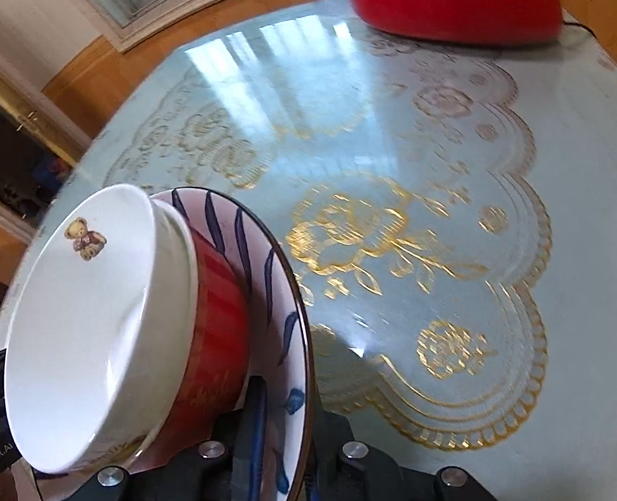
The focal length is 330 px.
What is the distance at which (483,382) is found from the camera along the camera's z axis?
14.9 centimetres

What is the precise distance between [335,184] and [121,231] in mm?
171

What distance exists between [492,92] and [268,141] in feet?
0.779

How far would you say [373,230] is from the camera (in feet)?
0.729

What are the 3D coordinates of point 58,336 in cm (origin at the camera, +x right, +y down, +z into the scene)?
(-12.3, 3.8, 12.2)

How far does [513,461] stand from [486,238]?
0.137m

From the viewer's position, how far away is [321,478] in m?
0.064

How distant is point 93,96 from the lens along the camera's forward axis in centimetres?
177.0

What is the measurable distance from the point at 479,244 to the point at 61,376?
0.252 meters

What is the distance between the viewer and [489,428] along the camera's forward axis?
0.135 metres

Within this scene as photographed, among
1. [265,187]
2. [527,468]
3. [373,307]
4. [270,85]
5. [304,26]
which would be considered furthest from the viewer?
[304,26]

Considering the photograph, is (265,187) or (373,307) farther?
(265,187)

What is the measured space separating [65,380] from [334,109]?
320 mm

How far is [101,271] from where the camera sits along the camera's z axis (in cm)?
13.3

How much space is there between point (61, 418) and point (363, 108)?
13.28 inches

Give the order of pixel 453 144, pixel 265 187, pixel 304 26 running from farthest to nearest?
pixel 304 26
pixel 265 187
pixel 453 144

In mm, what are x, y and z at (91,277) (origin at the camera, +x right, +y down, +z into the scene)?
(-105, 10, 132)

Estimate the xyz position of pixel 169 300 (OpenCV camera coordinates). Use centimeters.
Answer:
(-3.7, 1.3, 8.0)

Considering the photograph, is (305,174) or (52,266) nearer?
(52,266)

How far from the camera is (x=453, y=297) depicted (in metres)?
0.181

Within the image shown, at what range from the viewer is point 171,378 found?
0.077 meters

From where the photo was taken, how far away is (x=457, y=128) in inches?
9.84

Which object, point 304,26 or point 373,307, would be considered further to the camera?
point 304,26
